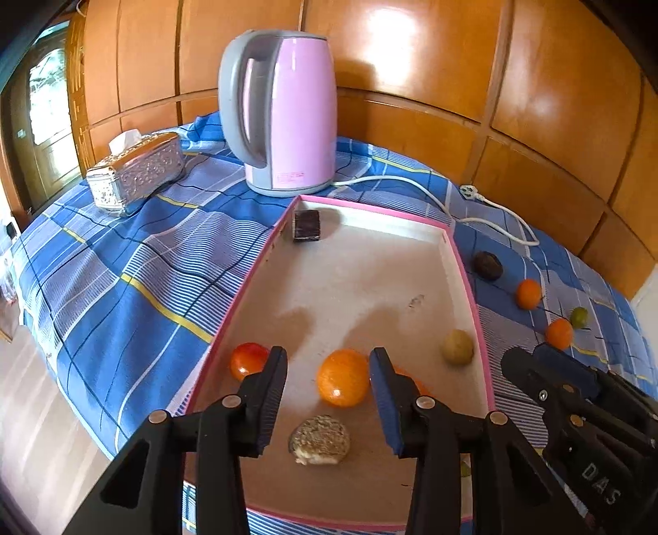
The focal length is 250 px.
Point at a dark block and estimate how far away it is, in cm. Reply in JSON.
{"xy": [306, 224], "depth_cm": 24.7}
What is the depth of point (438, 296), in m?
0.234
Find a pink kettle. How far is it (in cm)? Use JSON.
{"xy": [283, 111], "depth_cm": 25.4}
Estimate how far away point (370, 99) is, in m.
0.392
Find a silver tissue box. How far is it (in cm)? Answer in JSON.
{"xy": [135, 173], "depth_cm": 29.1}
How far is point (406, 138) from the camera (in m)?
0.423
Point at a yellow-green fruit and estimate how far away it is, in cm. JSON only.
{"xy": [457, 346], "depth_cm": 17.1}
